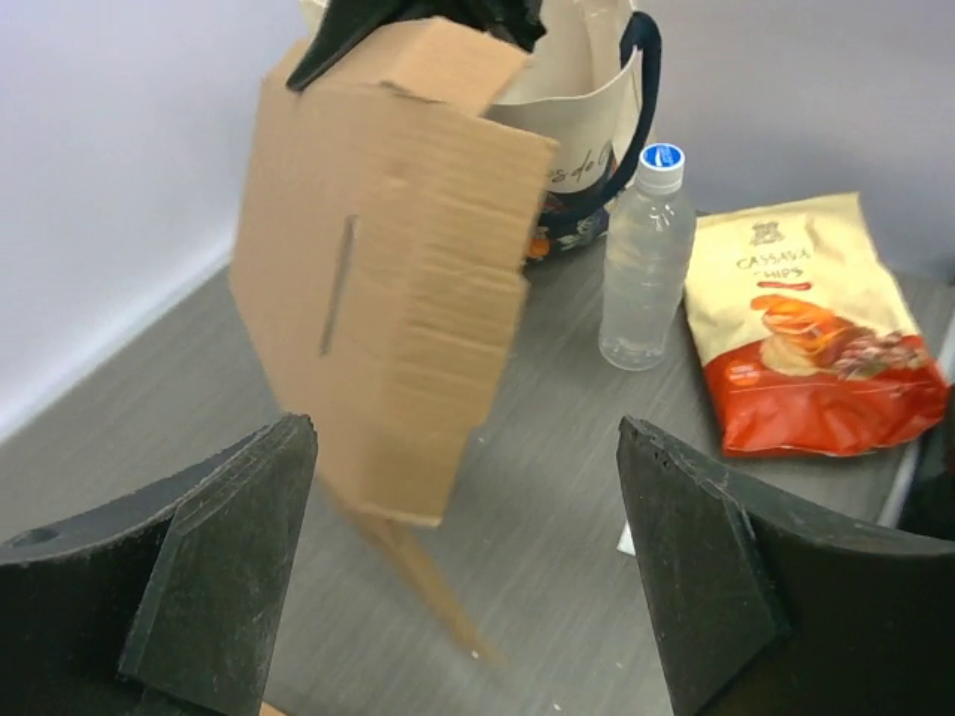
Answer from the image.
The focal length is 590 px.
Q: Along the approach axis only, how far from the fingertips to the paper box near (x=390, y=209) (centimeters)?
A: 6.9cm
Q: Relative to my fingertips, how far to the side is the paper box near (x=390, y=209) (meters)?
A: Left by 0.023m
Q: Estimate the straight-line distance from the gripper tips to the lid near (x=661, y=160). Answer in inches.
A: 12.0in
